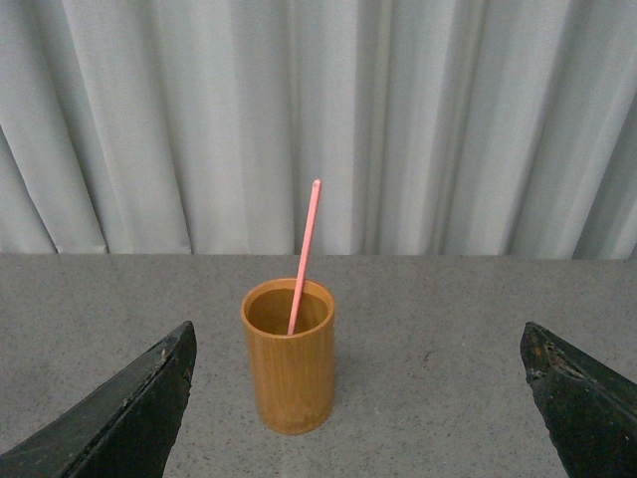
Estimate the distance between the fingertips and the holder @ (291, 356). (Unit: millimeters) 236 mm
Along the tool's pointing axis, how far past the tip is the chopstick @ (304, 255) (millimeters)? 238 mm
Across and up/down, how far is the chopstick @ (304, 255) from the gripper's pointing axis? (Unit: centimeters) 2.2 cm left; 12.5 cm down
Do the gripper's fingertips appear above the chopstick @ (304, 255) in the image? no
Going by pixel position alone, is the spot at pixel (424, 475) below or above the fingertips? below
